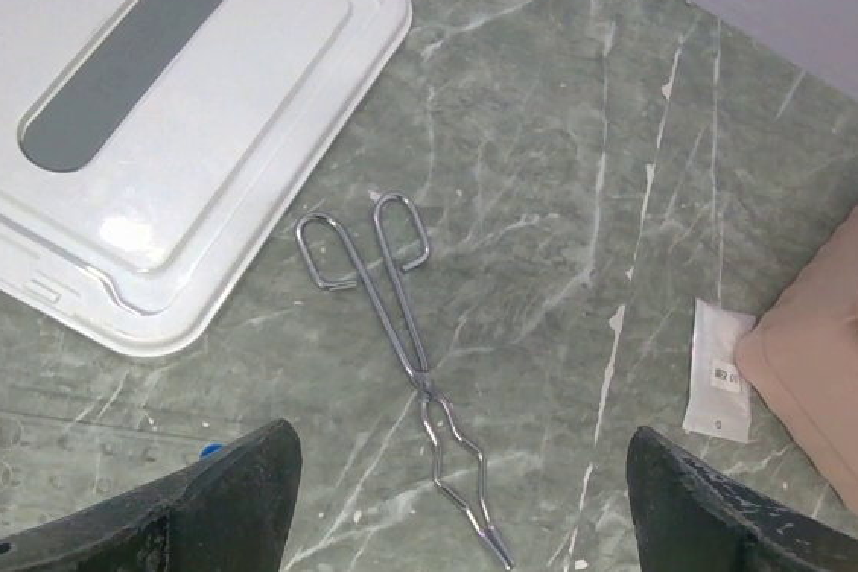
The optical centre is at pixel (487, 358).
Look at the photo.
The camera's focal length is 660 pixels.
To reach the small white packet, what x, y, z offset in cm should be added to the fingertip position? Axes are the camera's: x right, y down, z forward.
[16.8, 2.3, 31.8]

